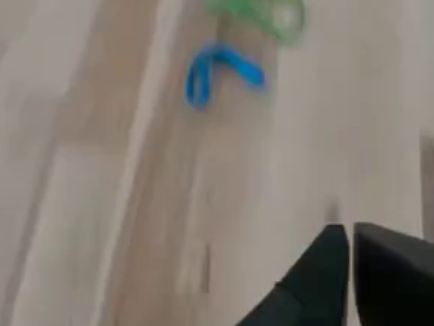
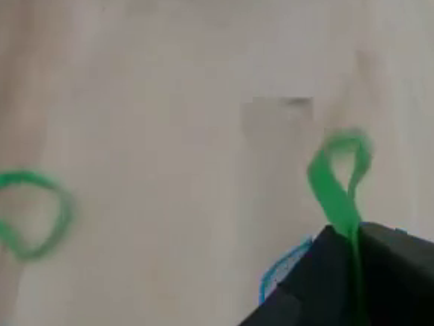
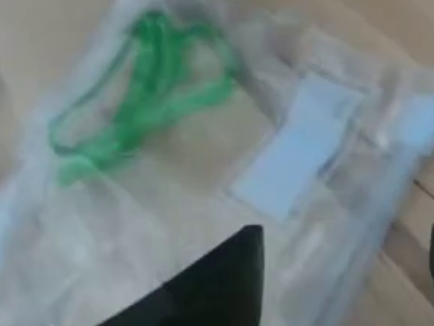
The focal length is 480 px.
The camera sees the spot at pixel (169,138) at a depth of 18.3 cm.
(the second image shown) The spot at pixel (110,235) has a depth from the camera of 23.2 cm.
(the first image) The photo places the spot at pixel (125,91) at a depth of 32.4 cm.
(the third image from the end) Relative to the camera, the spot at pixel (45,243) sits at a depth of 29.4 cm.
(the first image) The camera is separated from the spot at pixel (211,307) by 26.1 cm.
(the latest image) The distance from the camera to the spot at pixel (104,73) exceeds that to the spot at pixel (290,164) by 6.9 cm.
